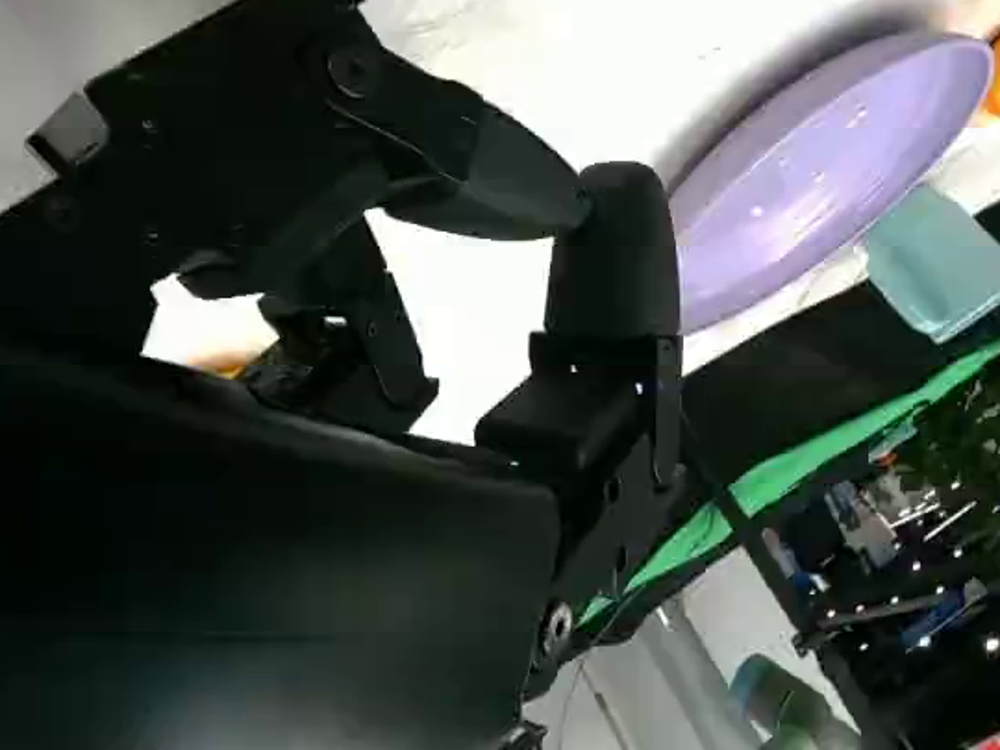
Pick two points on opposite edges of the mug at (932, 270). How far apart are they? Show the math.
Actual span ≈ 8.4 cm
Opposite edges: (894, 309), (978, 225)
Apparent span = √((978 − 894)² + (309 − 225)²) = 119 px
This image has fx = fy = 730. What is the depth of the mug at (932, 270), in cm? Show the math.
Depth = focal length × actual span / apparent span = 730 × 8.4 / 119 = 51.5 cm
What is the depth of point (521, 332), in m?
0.336
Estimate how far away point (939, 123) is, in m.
0.361
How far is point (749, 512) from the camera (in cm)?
105.9
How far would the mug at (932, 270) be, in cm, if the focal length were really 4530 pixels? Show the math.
Depth = focal length × actual span / apparent span = 4530 × 8.4 / 119 = 319.8 cm
